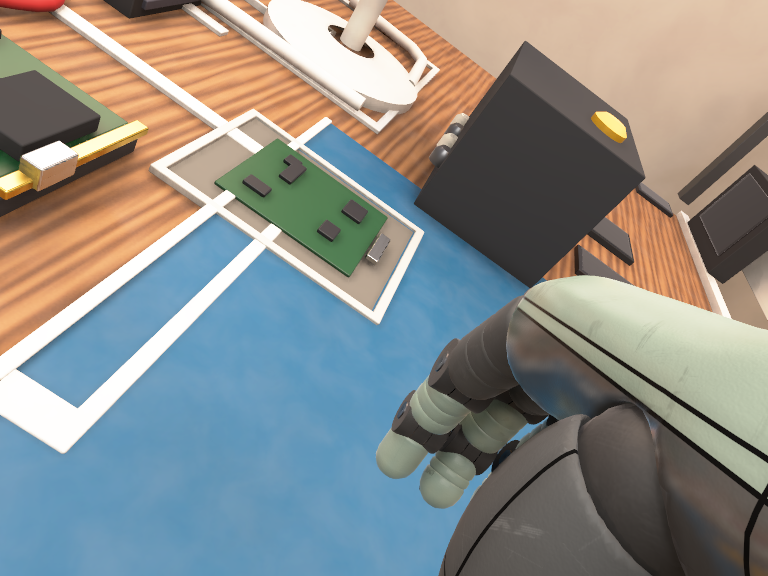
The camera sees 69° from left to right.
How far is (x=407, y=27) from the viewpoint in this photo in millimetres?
1486

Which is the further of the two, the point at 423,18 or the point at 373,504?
the point at 423,18

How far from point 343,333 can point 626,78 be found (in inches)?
79.07

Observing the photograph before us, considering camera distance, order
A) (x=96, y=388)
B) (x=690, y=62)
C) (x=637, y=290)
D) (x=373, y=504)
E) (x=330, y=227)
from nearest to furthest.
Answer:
(x=637, y=290), (x=96, y=388), (x=373, y=504), (x=330, y=227), (x=690, y=62)

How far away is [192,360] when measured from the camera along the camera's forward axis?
446 millimetres

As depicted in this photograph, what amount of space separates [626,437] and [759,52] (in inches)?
95.39

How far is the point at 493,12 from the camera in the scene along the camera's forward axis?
83.43 inches

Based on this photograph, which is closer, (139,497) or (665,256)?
(139,497)

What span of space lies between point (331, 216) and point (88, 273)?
295 mm

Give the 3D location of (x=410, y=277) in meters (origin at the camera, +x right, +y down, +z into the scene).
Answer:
(0.033, -0.013, 0.691)

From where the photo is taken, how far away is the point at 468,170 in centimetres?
77.5

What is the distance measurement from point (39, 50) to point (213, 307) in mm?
377

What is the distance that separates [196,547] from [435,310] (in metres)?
0.391

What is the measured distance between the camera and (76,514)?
0.333m

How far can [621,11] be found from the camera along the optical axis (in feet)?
6.579

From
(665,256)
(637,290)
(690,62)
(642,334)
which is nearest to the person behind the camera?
(642,334)

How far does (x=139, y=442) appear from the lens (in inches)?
15.00

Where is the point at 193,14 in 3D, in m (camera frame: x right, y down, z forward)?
(-0.292, -0.420, 0.855)

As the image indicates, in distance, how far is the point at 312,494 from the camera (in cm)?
42.4

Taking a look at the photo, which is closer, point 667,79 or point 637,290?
point 637,290

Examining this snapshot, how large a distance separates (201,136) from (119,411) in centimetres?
38.6

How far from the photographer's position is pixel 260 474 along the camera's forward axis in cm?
41.2

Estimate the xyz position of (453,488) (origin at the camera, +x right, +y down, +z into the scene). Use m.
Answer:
(0.027, 0.079, 0.219)
